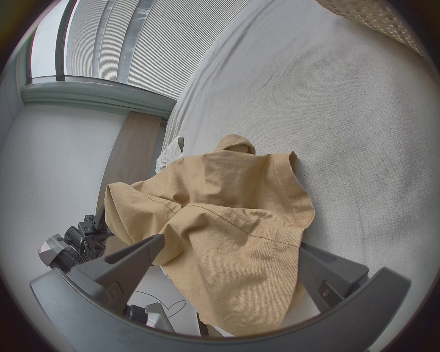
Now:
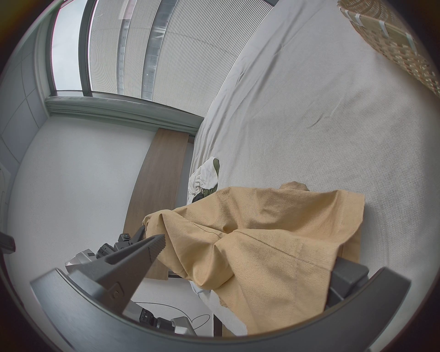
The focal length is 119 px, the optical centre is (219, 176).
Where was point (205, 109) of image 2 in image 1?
[179, 91]
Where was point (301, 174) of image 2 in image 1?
[249, 135]
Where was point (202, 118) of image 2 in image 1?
[175, 101]
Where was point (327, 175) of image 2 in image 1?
[274, 131]
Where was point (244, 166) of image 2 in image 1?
[202, 139]
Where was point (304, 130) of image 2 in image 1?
[255, 93]
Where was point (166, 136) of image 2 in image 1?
[138, 120]
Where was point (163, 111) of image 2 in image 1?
[135, 93]
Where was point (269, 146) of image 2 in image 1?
[224, 114]
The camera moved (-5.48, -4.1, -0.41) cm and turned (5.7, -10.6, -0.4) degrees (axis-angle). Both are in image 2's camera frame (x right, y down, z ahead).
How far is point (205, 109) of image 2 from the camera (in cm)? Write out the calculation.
Same point in image 1: (179, 91)
Lens distortion: too large to triangulate
Depth by eye ≈ 120.3 cm
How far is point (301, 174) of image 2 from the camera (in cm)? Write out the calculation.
Same point in image 1: (249, 135)
Lens distortion: too large to triangulate
Depth by eye ≈ 16.7 cm
